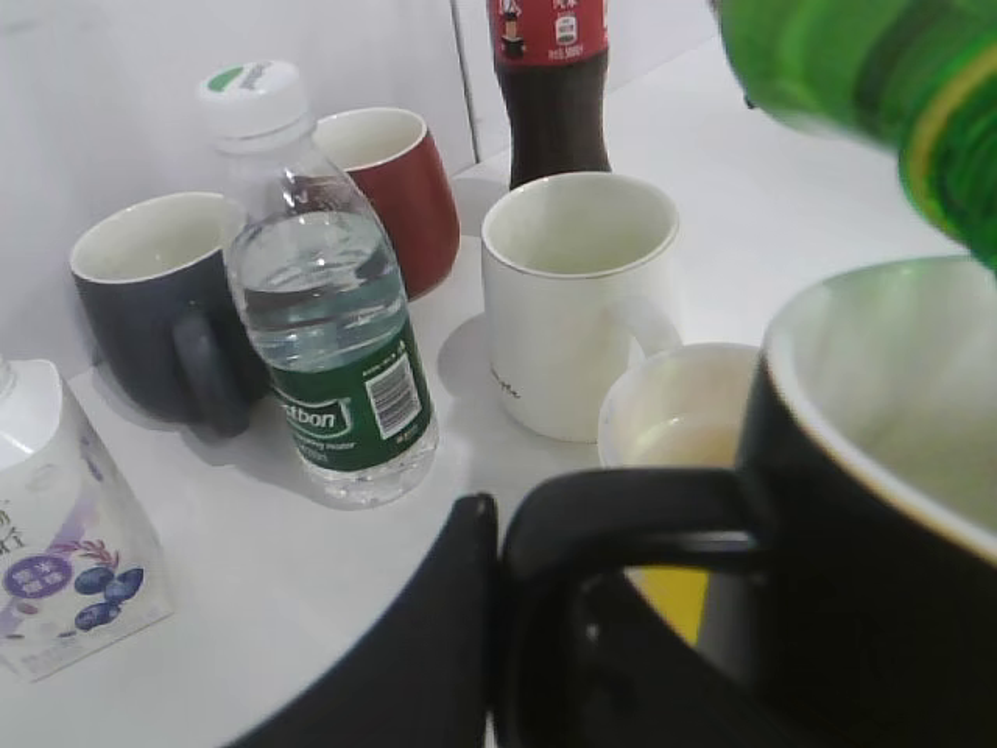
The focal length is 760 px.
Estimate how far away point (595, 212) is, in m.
0.34
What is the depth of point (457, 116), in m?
0.53
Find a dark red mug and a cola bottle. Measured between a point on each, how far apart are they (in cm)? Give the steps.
Dark red mug: pixel (391, 187), depth ≈ 39.0 cm
Cola bottle: pixel (553, 80), depth ≈ 38.6 cm
Gap across the image ≈ 9.8 cm
Depth gap = 39.0 - 38.6 = 0.4 cm
Distance = √(gap across the image² + depth gap²) = √(9.8² + 0.4²) = 9.8 cm
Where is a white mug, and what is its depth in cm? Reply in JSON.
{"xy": [577, 298], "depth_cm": 28.7}
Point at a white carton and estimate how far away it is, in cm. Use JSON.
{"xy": [70, 532], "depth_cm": 25.2}
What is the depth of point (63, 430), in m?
0.24
